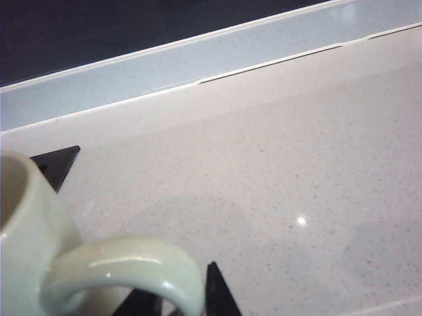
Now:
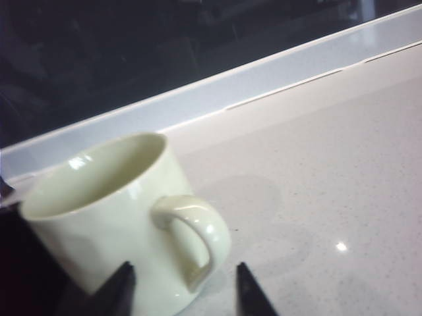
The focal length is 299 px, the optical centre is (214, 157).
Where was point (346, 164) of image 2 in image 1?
[363, 182]
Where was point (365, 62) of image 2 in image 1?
[369, 38]
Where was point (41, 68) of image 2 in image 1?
out of view
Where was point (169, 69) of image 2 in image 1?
[128, 24]
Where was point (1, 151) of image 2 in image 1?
out of view
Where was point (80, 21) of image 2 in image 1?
out of view
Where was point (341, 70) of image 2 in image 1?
[341, 46]
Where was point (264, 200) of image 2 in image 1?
[246, 231]
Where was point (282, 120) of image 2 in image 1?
[270, 105]
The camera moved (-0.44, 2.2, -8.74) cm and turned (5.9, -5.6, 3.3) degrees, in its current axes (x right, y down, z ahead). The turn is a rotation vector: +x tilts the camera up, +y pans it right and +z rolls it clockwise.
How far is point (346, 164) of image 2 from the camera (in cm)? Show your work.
Same point in image 1: (363, 182)
Lens distortion: small
Without the rotation = (363, 182) rotated by (-5.9, 5.6, -3.3) degrees = (406, 206)
Shift in x = 406 − 346 = 60 px
Pixels from centre = 406 − 214 = 192 px
Depth = (focal length × move right − pixels from centre × move ahead) ÷ shift = (299 × (-0.44) − 192 × (-8.74)) ÷ 60 = (-131.56 − (-1678.08)) ÷ 60 = 1546.52 ÷ 60 = 25.8 cm
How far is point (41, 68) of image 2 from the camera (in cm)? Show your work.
Same point in image 1: out of view, so can't triangulate
Depth ≈ 47.4 cm
